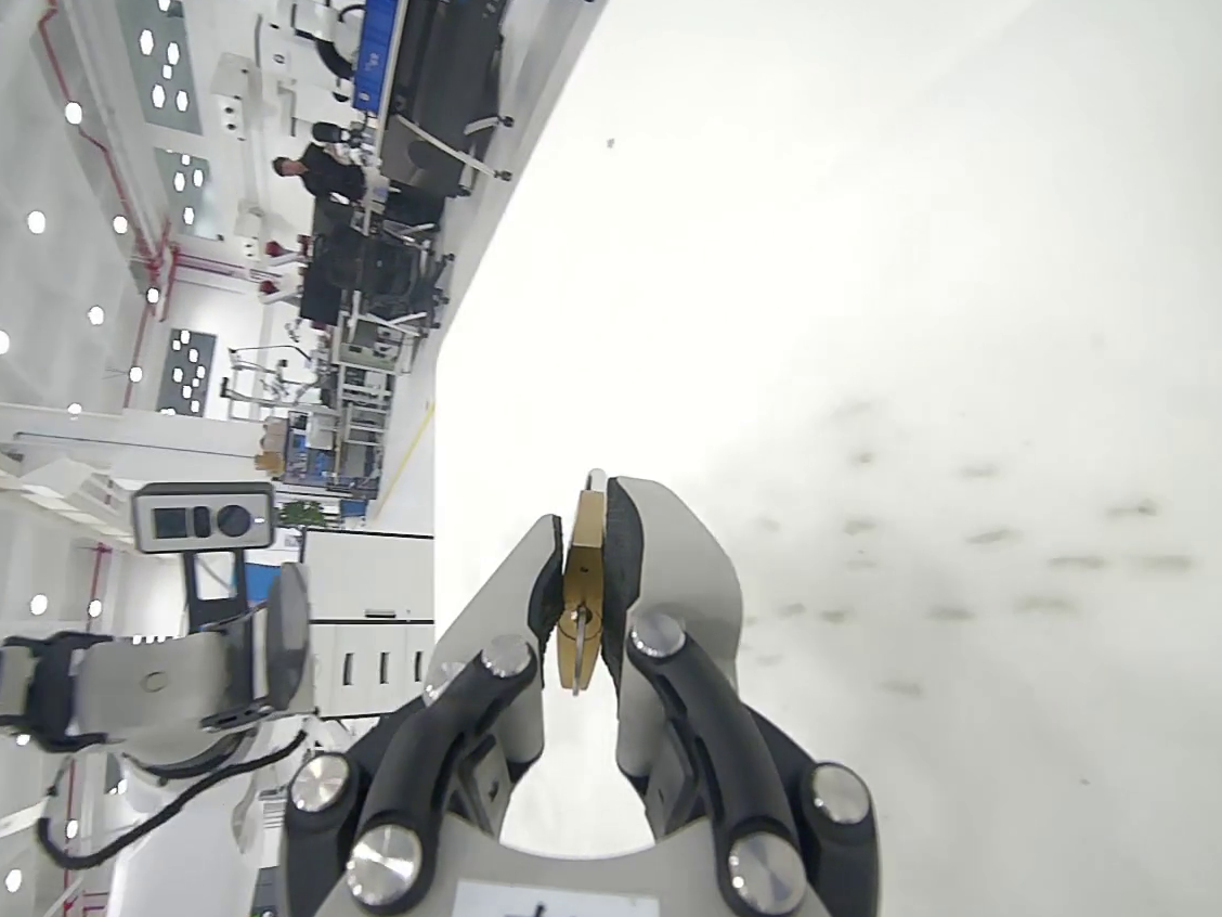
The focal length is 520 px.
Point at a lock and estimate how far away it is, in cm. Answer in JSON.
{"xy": [576, 577], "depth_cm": 11.4}
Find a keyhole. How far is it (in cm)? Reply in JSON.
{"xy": [581, 622], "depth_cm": 11.5}
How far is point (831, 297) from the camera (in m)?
0.13
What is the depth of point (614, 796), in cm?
21.7
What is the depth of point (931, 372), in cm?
10.7
